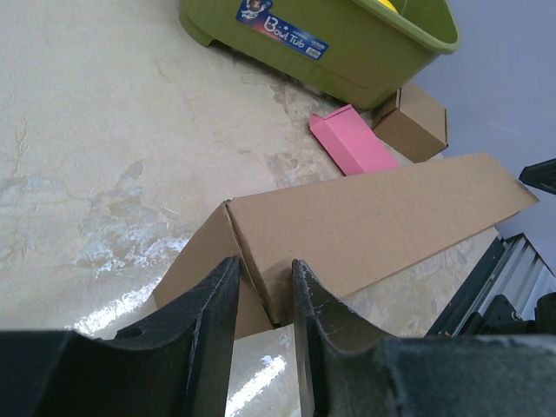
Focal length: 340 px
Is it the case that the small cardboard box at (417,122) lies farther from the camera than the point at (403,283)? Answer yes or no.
yes

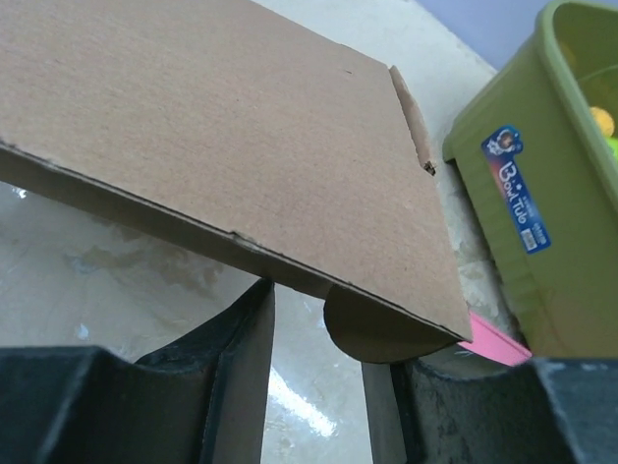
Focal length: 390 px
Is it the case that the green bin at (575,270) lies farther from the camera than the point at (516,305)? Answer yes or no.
no

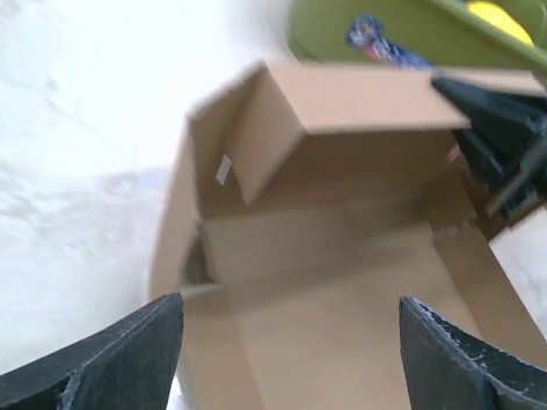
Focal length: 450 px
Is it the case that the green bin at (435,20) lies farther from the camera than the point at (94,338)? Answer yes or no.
yes

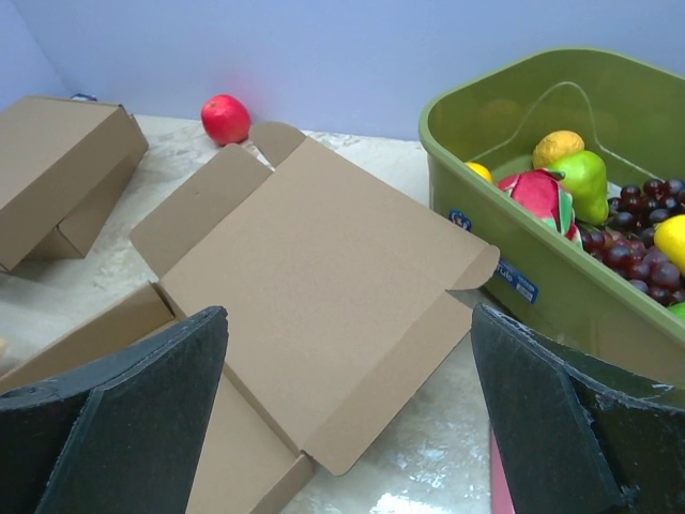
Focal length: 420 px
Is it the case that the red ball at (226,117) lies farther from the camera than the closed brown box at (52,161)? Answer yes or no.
yes

